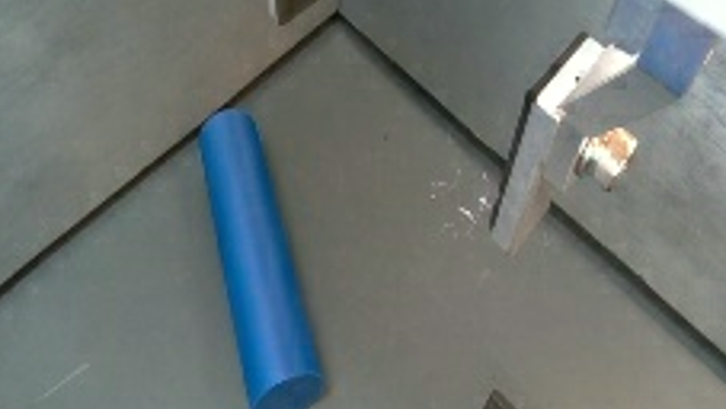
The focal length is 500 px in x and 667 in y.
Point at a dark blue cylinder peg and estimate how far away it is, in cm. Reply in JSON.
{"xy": [257, 266], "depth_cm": 27.9}
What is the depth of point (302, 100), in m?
0.392
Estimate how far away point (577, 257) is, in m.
0.328
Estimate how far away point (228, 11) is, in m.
0.377
